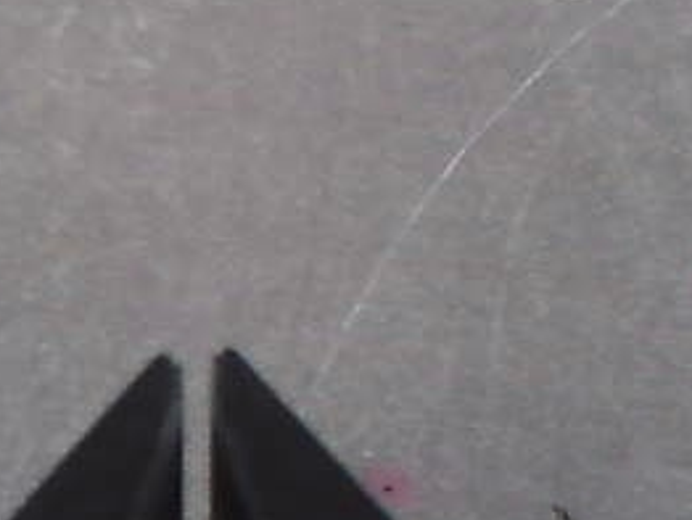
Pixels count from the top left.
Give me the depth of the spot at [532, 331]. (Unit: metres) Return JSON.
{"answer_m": 0.312}
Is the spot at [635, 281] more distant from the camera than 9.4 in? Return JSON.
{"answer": true}
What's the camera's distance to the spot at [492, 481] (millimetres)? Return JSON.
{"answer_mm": 273}
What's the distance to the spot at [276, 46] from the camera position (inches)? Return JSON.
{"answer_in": 15.8}
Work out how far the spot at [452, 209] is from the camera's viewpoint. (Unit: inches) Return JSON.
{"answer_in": 13.6}
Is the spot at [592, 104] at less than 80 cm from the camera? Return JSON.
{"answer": true}
